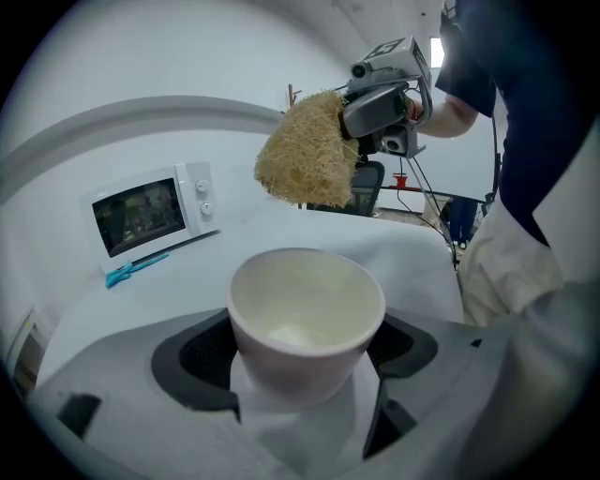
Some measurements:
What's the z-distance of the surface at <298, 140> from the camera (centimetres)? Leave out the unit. 7.0
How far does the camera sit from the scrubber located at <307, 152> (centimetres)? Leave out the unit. 7.3
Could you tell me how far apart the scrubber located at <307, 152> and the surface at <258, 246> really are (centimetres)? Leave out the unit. 31.8
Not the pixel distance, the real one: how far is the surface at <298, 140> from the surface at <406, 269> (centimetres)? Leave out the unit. 27.7
